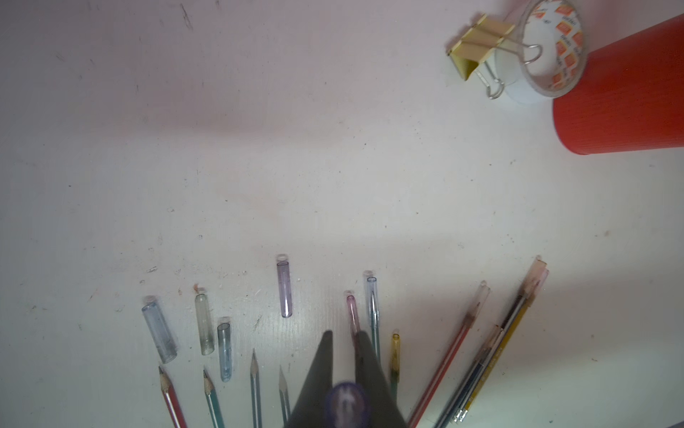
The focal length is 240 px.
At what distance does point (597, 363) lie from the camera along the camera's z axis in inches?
13.39

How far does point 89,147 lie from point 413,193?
0.266 metres

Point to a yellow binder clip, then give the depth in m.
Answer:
(478, 47), 0.218 m

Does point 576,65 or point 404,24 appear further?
point 576,65

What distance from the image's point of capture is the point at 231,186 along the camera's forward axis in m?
0.201

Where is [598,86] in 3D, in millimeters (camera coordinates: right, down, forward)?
(252, -117, 231)

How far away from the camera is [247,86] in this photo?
0.194 metres

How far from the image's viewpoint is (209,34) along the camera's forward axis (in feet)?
0.603

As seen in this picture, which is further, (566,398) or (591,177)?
(566,398)

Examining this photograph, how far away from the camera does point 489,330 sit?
0.286 metres

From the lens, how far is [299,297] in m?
0.226

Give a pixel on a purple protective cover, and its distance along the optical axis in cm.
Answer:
(346, 404), 6.7 cm

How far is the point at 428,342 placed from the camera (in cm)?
26.7

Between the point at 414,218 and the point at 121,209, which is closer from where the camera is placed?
the point at 121,209

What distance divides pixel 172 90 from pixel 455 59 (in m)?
0.249

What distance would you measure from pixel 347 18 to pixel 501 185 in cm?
22.3

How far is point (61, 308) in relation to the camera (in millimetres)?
184

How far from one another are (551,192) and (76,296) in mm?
468

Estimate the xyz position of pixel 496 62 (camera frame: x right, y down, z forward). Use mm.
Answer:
(157, -143, 239)
